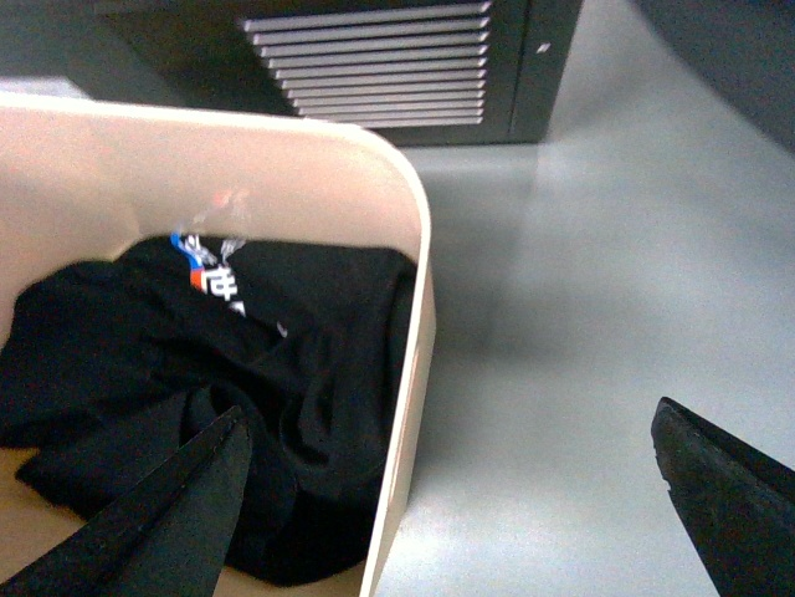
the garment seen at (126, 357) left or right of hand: Left.
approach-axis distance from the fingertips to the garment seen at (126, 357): 23 cm.
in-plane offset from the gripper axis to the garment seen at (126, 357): 22 cm left, then 16 cm down.
